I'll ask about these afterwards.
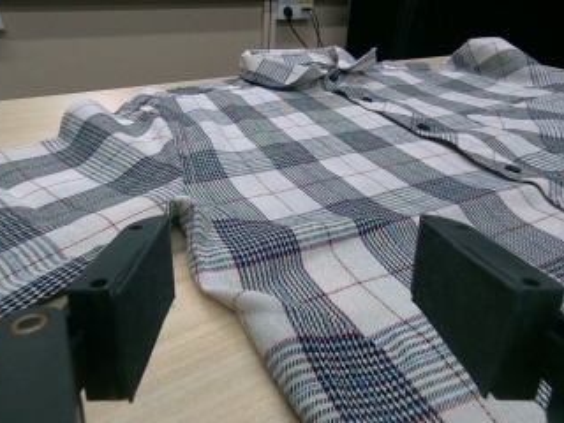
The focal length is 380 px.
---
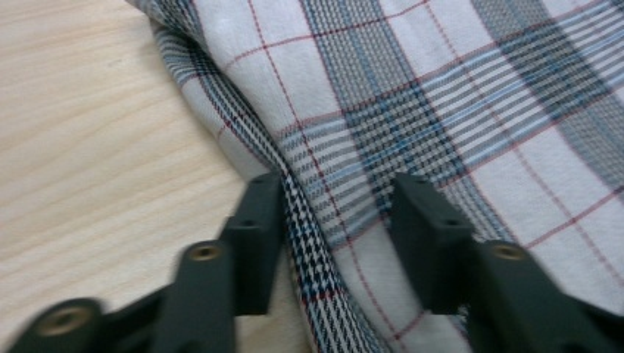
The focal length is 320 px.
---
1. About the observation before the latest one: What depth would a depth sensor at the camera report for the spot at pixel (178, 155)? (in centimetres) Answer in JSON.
{"answer_cm": 27.5}
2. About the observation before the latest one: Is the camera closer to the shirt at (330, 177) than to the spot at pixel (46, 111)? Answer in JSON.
{"answer": true}
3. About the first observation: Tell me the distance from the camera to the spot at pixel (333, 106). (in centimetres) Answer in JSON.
{"answer_cm": 39.8}
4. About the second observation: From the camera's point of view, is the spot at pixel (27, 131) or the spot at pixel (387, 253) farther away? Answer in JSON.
{"answer": "spot at pixel (27, 131)"}
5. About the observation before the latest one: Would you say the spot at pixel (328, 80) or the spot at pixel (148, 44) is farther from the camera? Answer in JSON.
{"answer": "spot at pixel (148, 44)"}
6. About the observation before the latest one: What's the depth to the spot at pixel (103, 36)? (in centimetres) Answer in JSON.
{"answer_cm": 136.4}
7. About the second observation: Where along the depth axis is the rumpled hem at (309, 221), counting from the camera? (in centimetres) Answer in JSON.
{"answer_cm": 9.0}
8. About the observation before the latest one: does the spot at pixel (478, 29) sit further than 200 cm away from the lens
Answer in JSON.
{"answer": false}
